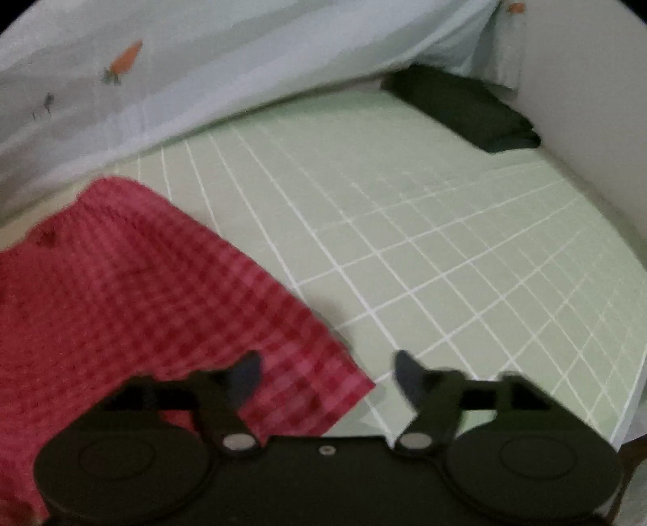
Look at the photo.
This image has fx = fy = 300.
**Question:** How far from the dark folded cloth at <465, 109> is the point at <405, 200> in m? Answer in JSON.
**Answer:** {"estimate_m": 0.286}

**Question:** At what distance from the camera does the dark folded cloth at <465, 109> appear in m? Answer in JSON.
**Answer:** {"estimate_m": 0.420}

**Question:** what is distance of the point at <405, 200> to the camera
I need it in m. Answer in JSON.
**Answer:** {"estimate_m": 0.302}

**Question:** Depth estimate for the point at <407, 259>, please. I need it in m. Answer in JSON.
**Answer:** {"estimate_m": 0.250}

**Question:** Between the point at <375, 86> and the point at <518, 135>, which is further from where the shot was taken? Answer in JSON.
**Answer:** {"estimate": "point at <375, 86>"}

